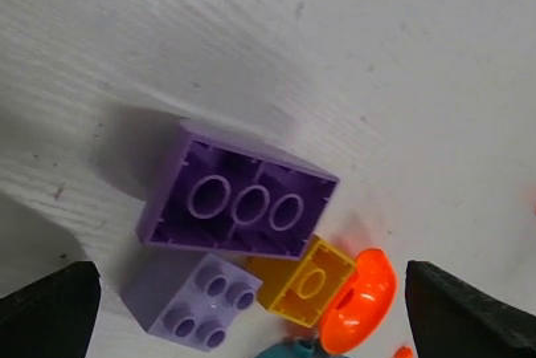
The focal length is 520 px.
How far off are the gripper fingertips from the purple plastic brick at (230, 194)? Approx. 0.9 in.
